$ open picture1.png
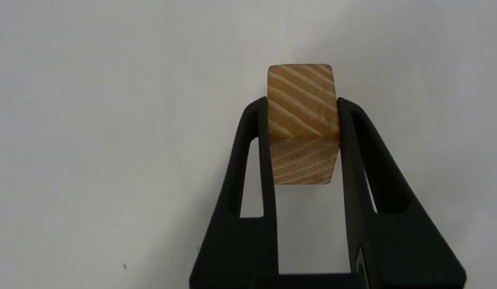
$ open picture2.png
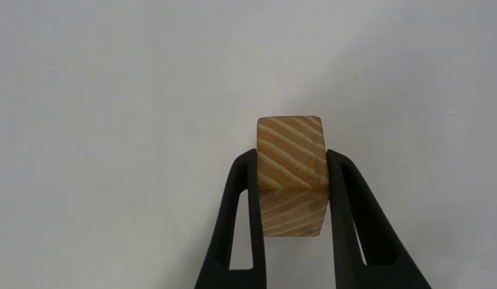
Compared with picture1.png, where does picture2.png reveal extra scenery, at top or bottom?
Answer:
top
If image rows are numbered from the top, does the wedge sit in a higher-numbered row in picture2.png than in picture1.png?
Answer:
yes
